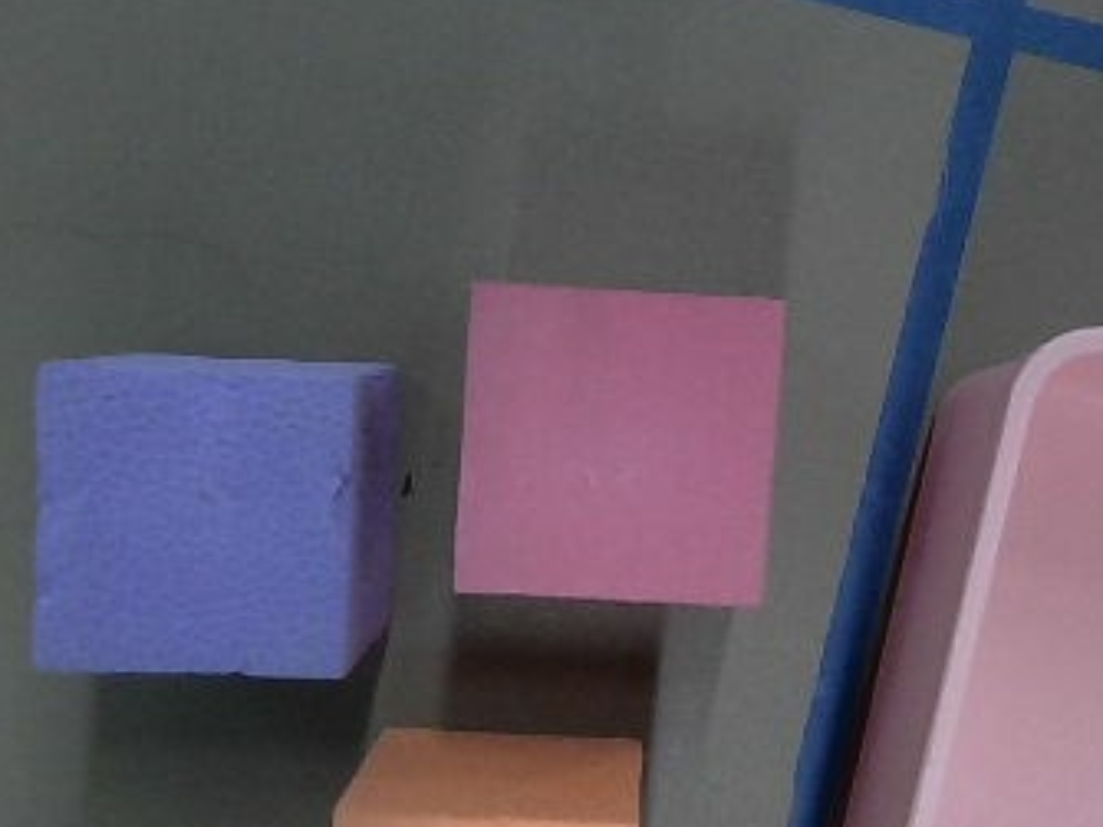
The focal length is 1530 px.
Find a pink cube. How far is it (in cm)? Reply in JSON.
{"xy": [623, 406], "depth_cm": 28.9}
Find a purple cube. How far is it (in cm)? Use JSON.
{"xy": [218, 495], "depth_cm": 28.6}
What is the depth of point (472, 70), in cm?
34.0
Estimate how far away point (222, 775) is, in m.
0.349
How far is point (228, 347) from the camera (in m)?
0.342
